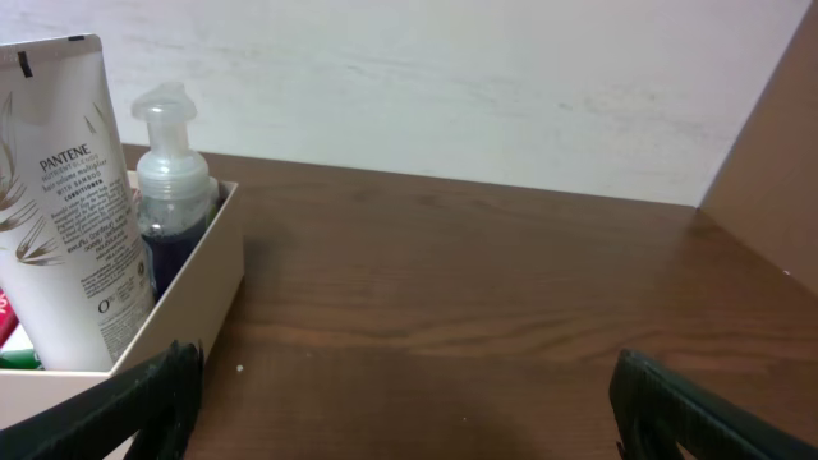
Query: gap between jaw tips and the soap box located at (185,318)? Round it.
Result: roughly 20 centimetres
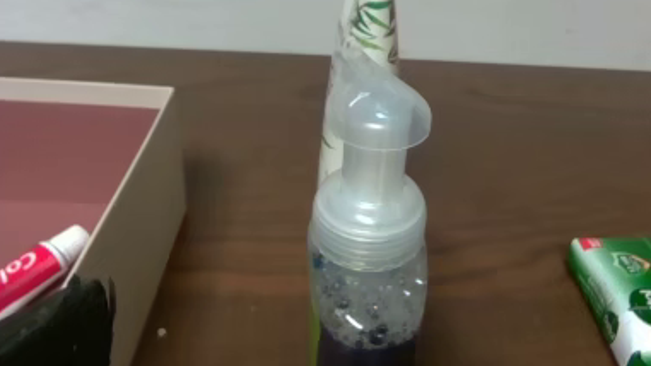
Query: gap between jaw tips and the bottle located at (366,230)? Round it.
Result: roughly 9 centimetres
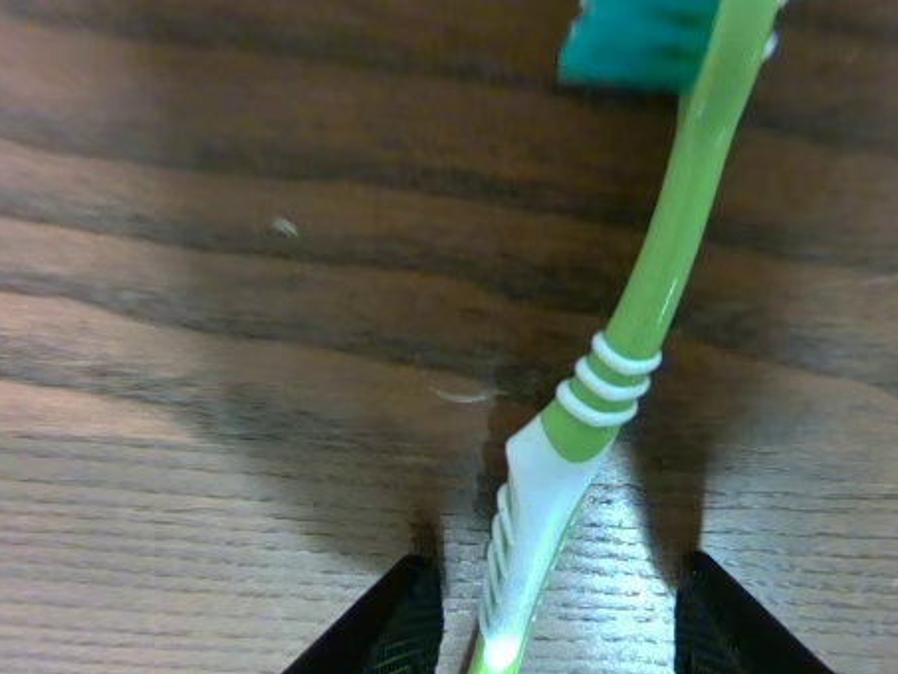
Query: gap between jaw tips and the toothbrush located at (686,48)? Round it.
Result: roughly 7 centimetres
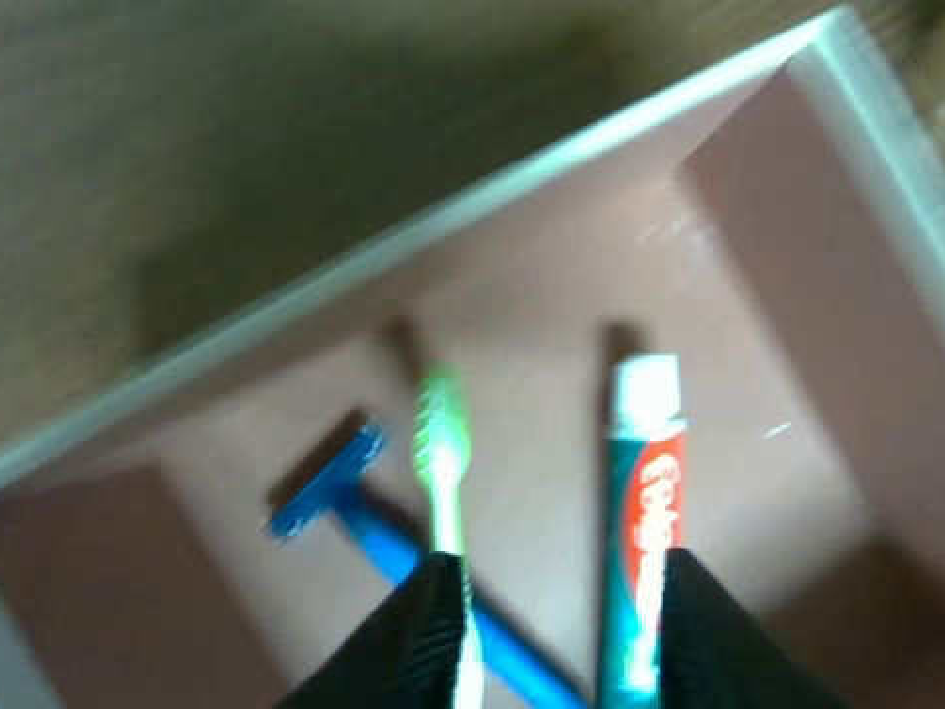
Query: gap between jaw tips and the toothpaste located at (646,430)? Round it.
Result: roughly 10 centimetres
